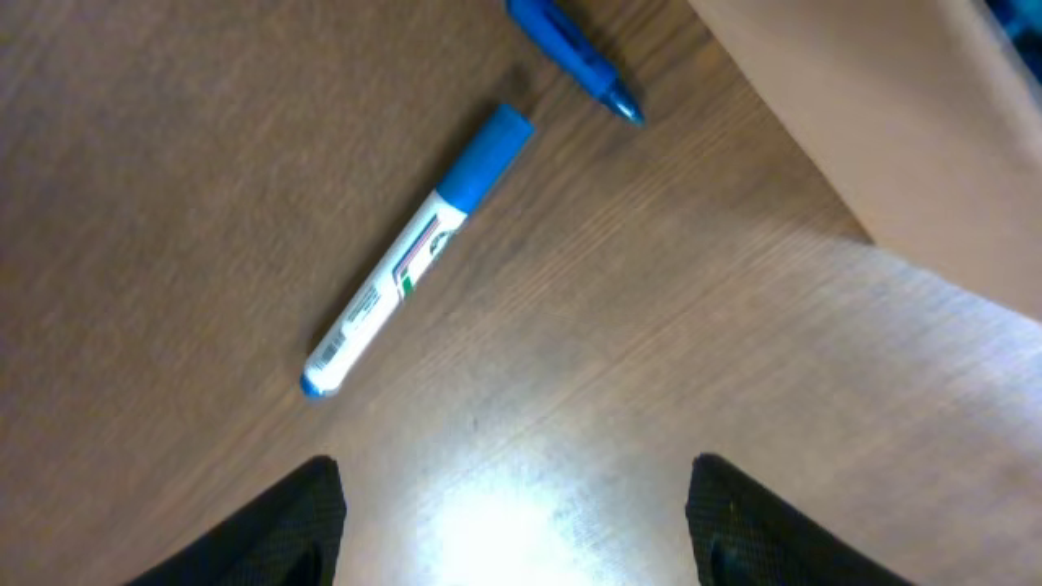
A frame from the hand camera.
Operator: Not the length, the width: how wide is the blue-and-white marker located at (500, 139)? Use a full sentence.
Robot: Width-wise, the blue-and-white marker located at (500, 139) comes in at 1.5cm.
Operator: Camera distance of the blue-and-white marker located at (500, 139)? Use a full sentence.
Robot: The camera is separated from the blue-and-white marker located at (500, 139) by 17.7cm.
